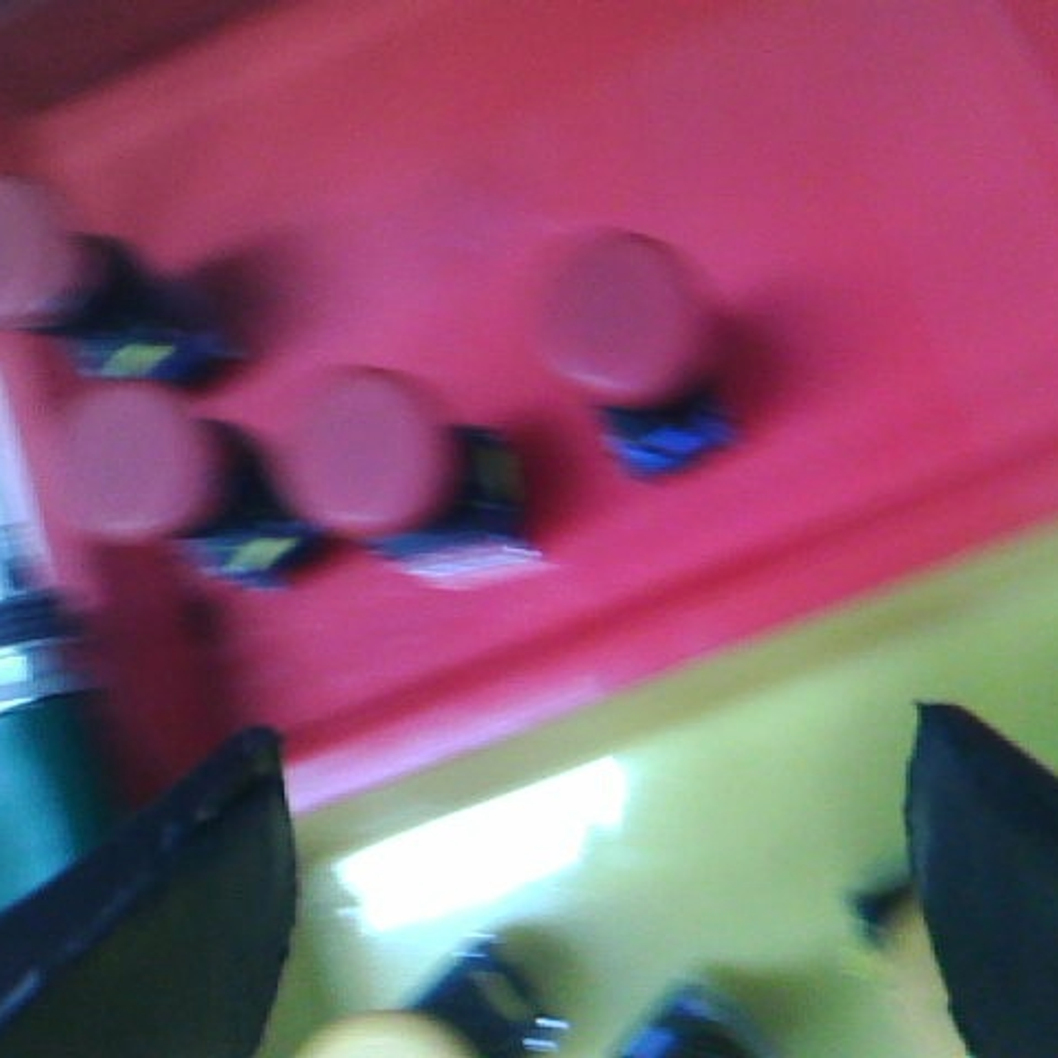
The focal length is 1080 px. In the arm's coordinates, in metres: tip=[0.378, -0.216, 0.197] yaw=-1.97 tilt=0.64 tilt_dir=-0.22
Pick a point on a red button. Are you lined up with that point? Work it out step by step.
Red button: at (371, 452)
Going straight down, the gripper lands at: (705, 801)
Gap right in the image ~ -0.062 m
Gap up in the image ~ 0.073 m
Image right, in the arm's axes = (cos(yaw), sin(yaw)) = (cos(-1.97), sin(-1.97)) = (-0.389, -0.921)
Image up, in the arm's axes = (-sin(yaw), cos(yaw)) = (0.921, -0.389)
Move = gap right * image right + gap up * image up = -0.062 * (-0.389, -0.921) + 0.073 * (0.921, -0.389) = (0.091, 0.029) m
Goal = tip + move = (0.378, -0.216) + (0.091, 0.029) = (0.469, -0.187) m
Distance to move = sqrt(0.091**2 + 0.029**2) = 0.096 m
Lined up (within 0.02 m)? 0.096 >= 0.02, so no
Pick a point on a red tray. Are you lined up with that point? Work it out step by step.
Red tray: at (999, 243)
Going straight down, the gripper lands at: (705, 801)
Gap right in the image ~ 0.088 m
Gap up in the image ~ 0.146 m
Image right, in the arm's axes = (cos(yaw), sin(yaw)) = (cos(-1.97), sin(-1.97)) = (-0.389, -0.921)
Image up, in the arm's axes = (-sin(yaw), cos(yaw)) = (0.921, -0.389)
Move = gap right * image right + gap up * image up = 0.088 * (-0.389, -0.921) + 0.146 * (0.921, -0.389) = (0.100, -0.138) m
Goal = tip + move = (0.378, -0.216) + (0.100, -0.138) = (0.478, -0.354) m
Distance to move = sqrt(0.100**2 + (-0.138)**2) = 0.170 m
Lined up (within 0.02 m)? 0.170 >= 0.02, so no
